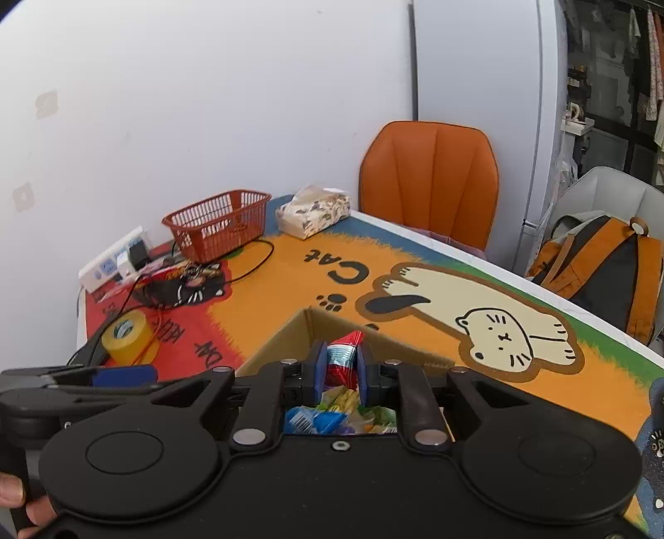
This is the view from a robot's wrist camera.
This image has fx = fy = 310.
the depth at the surface at x=235, y=263? A rough figure will do. Say it as you would aloud.
Five hundred sixty-six millimetres.

How far do you reckon the surface at x=475, y=218 is from the surface at x=457, y=282? A rough figure will do. Say it as you would aloud.
Five hundred sixty-seven millimetres.

distance from the surface at x=311, y=214 to the surface at x=106, y=93? A rough figure will do. Say it as you would aloud.
Five hundred forty-two millimetres.

Which is closer: the surface at x=350, y=132, the surface at x=311, y=214?
The surface at x=311, y=214.

what depth is the surface at x=475, y=218 at
A rough figure will do. Say it as you would aloud.
Nine hundred forty-two millimetres.

Is the surface at x=116, y=232 or is the surface at x=106, y=93 the farther one from the camera?
The surface at x=116, y=232.

How far does the surface at x=457, y=282 lie from the point of view of this shot? A rough figure will do. Say it as you would aloud.
Four hundred seventy-six millimetres.

